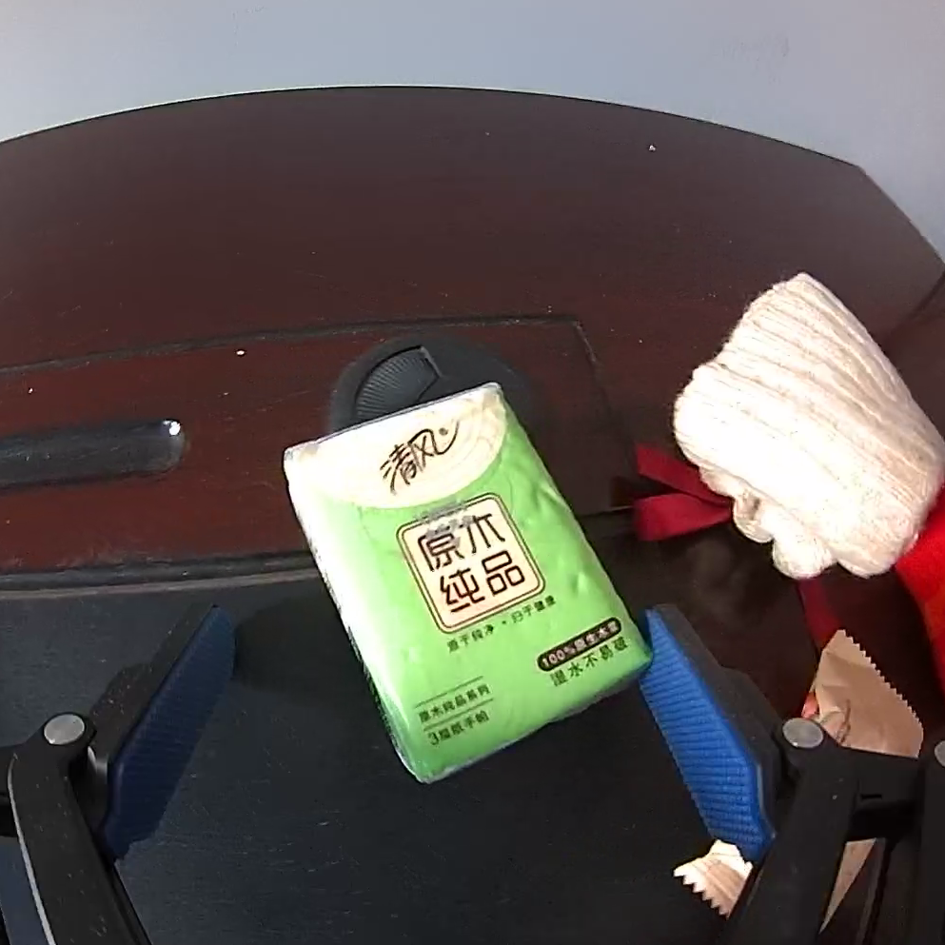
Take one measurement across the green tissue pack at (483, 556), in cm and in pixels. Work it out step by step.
Actual size ≈ 4.8 cm
Edges: (344, 622), (572, 515)
Size in pixels = √((572 - 344)² + (622 - 515)²) = 252 px
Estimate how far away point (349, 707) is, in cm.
11.7
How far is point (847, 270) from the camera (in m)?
0.244
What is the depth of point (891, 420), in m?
0.104
